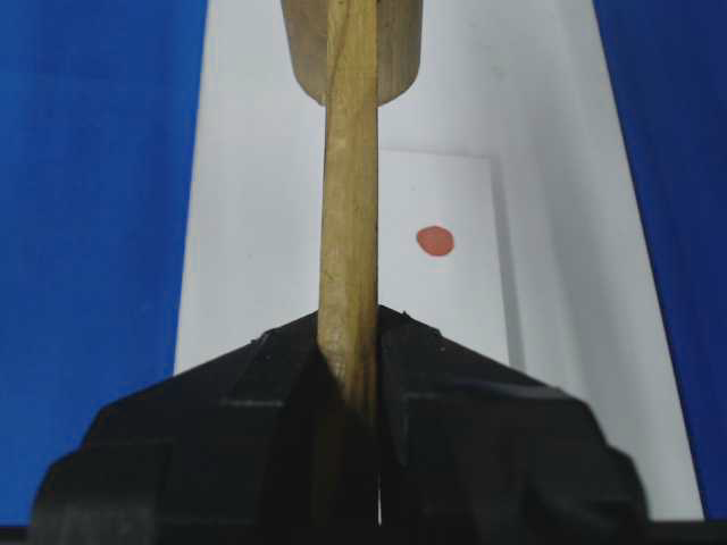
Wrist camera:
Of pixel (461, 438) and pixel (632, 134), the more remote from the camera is pixel (632, 134).
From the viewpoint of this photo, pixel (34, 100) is 37.4 centimeters away.
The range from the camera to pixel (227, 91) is 39.6 centimeters.
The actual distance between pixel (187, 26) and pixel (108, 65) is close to 5.0 centimeters.
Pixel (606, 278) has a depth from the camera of 37.5 centimeters.
